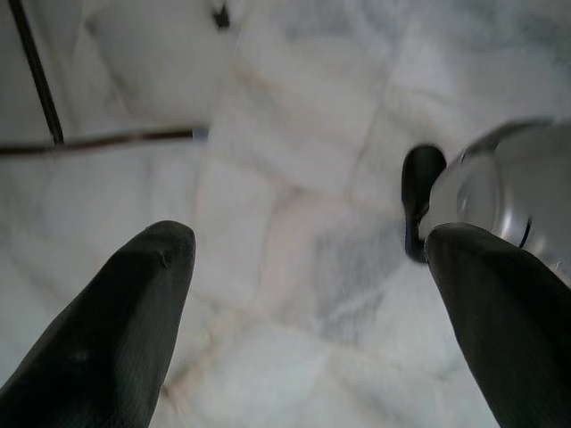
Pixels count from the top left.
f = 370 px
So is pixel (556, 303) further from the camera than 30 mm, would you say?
Yes
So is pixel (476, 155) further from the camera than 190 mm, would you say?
Yes
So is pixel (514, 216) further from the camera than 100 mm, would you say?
Yes
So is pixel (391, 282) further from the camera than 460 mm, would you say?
Yes
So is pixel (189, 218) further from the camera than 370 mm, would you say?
Yes
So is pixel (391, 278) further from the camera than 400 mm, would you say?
Yes
